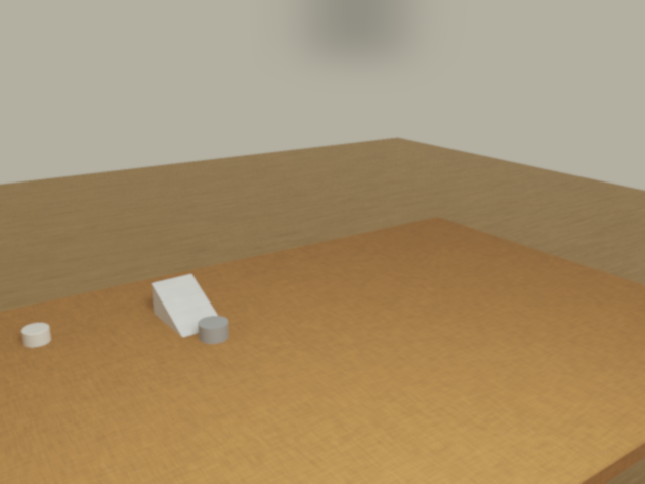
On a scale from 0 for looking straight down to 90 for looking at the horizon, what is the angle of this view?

roughly 71 deg

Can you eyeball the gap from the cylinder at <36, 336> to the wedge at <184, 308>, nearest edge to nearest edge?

roughly 18 centimeters

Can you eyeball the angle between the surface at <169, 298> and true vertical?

roughly 63 deg

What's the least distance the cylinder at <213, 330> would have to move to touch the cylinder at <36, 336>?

roughly 24 centimeters

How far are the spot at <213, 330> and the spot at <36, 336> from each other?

roughly 28 centimeters

